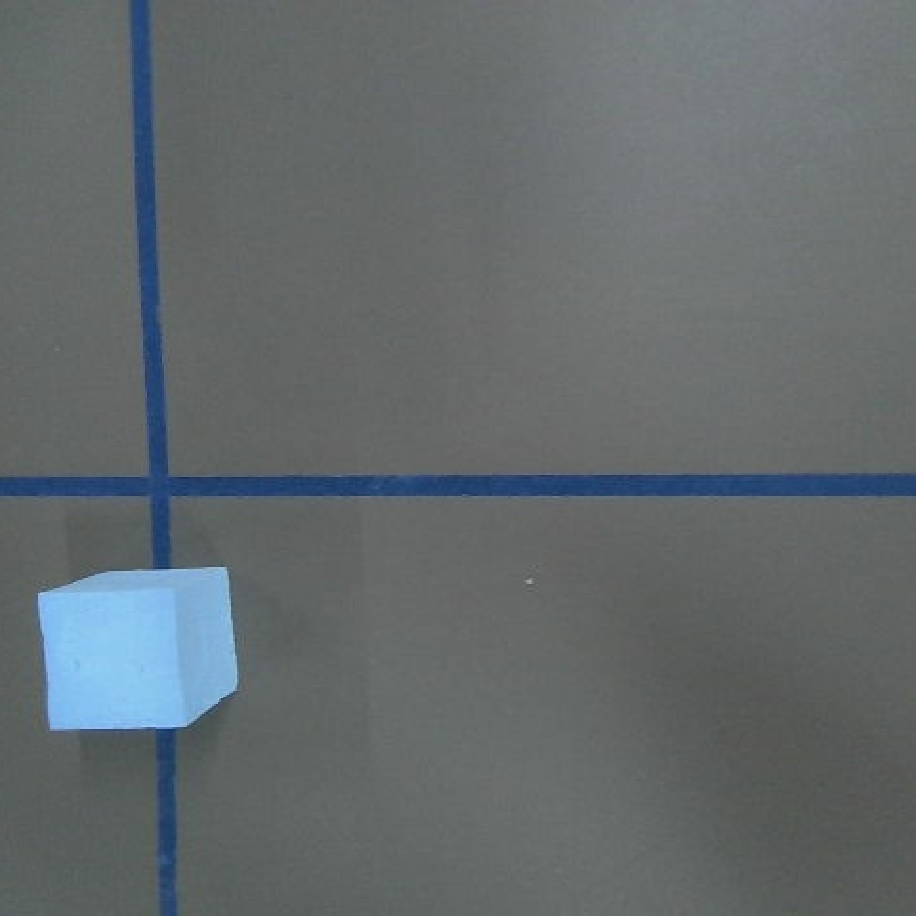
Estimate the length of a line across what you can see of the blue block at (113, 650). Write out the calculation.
Physical span ≈ 8.1 cm
Endpoints: (44, 653), (233, 645)
Span in pixels = √((233 - 44)² + (653 - 645)²) = 189 px
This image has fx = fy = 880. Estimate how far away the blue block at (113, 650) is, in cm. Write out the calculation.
Depth = focal length · physical span / span in pixels = 880 · 8.1 / 189 = 37.7 cm
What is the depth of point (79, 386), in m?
0.43
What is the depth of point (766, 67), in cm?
39.1
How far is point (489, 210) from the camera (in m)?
0.41
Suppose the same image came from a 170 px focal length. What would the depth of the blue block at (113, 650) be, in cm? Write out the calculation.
Depth = focal length · physical span / span in pixels = 170 · 8.1 / 189 = 7.3 cm
